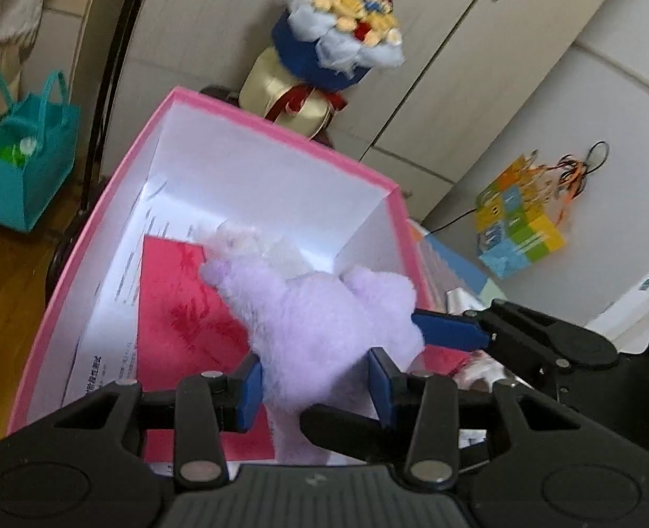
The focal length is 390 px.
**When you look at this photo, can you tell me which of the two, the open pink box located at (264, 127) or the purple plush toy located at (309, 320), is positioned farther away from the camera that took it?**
The open pink box

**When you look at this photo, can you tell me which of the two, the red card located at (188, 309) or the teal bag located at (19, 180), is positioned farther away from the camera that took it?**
The teal bag

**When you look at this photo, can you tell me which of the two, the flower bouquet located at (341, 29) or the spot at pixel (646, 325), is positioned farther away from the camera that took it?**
The spot at pixel (646, 325)

